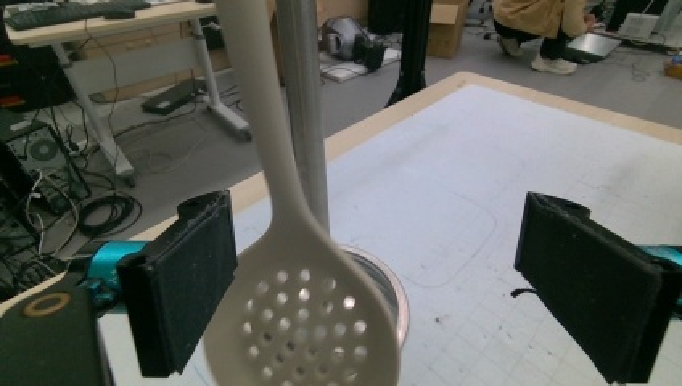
[request] Estimate depth: the surface at <164, 78>. In m, please. No need to be exact. Tell me briefly.
[reply] 2.2 metres, roughly.
[request] Estimate depth: the surface at <610, 205>. In m, please. No need to be exact. Tell me briefly.
[reply] 0.4 metres, roughly.
[request] Estimate depth: the surface at <520, 42>. In m, please. No need to be exact. Tell me briefly.
[reply] 2.6 metres, roughly.
[request] Estimate depth: the surface at <531, 81>. In m, please. No need to be exact. Tell me briefly.
[reply] 2.4 metres, roughly.
[request] Estimate depth: the surface at <209, 155>. In m, please. No need to be exact. Tell me briefly.
[reply] 1.7 metres, roughly.
[request] Estimate depth: the surface at <127, 26>. In m, please. No need to be exact. Tell me briefly.
[reply] 1.2 metres, roughly.
[request] Under 6 metres from the camera, the surface at <341, 24>?
[reply] yes
